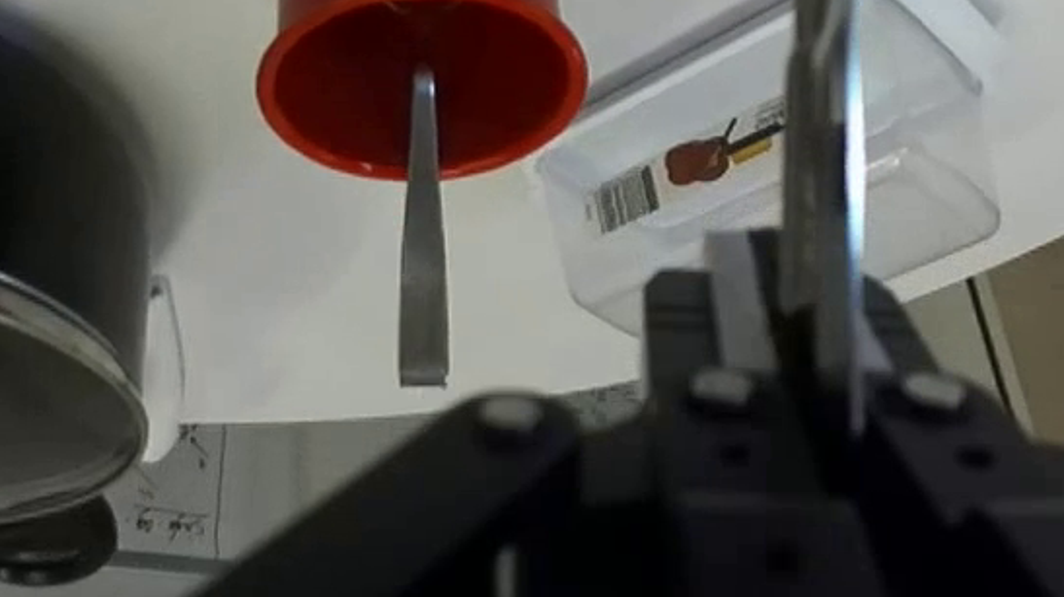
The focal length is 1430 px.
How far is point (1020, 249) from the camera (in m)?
0.651
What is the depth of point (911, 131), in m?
0.446
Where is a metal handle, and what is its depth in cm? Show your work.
Location: (423, 263)
Edge pixels: (424, 76), (424, 386)
Apparent size = 386 - 76 = 310 px
Physical size ≈ 9.2 cm
Depth = focal length * physical size / apparent size = 1430 * 9.2 / 310 = 42.4 cm
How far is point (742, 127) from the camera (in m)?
0.474
